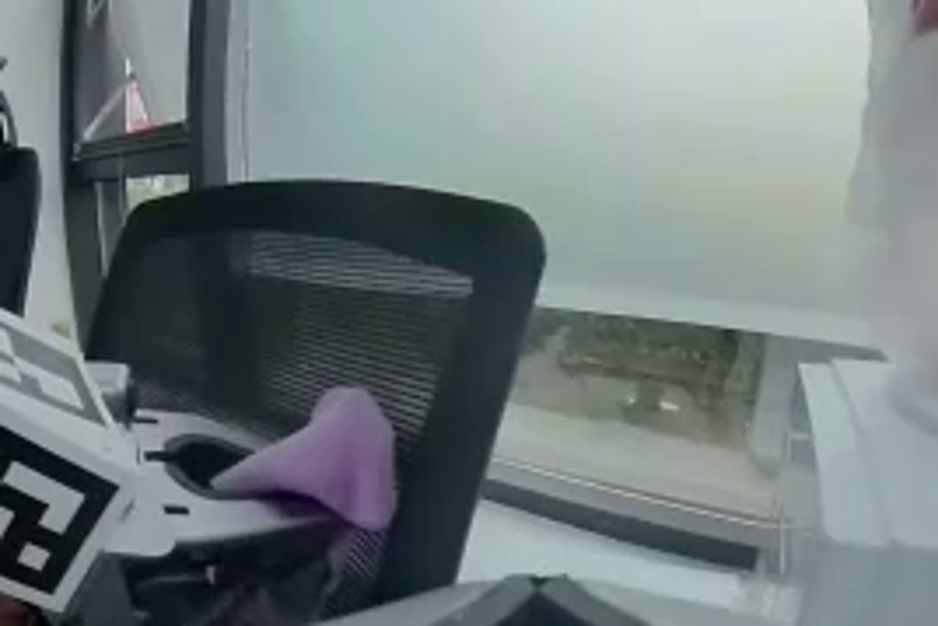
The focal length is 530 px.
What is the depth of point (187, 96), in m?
1.068
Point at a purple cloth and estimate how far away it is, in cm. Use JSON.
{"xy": [334, 463], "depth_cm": 24.0}
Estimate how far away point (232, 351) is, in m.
0.368
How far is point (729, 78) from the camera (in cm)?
73.3
